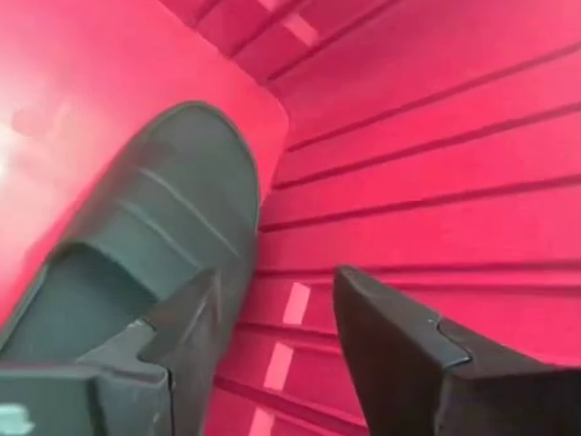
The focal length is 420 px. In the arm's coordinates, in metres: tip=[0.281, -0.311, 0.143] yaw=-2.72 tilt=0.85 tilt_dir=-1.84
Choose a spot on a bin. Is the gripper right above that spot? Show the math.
Bin: at (429, 96)
Going straight down, the gripper lands at: (126, 294)
Gap right in the picture ≈ 0.112 m
Gap up in the picture ≈ 0.098 m
Picture right, in the arm's axes = (cos(yaw), sin(yaw)) = (cos(-2.72), sin(-2.72)) = (-0.912, -0.409)
Picture up, in the arm's axes = (-sin(yaw), cos(yaw)) = (0.409, -0.912)
Move = gap right · picture right + gap up · picture up = 0.112 · (-0.912, -0.409) + 0.098 · (0.409, -0.912) = (-0.062, -0.135) m
Goal = tip + move = (0.281, -0.311) + (-0.062, -0.135) = (0.219, -0.446) m
Length of the move = √((-0.062)² + (-0.135)²) = 0.149 m
Lined up (within 0.02 m)? 0.149 ≥ 0.02, so no
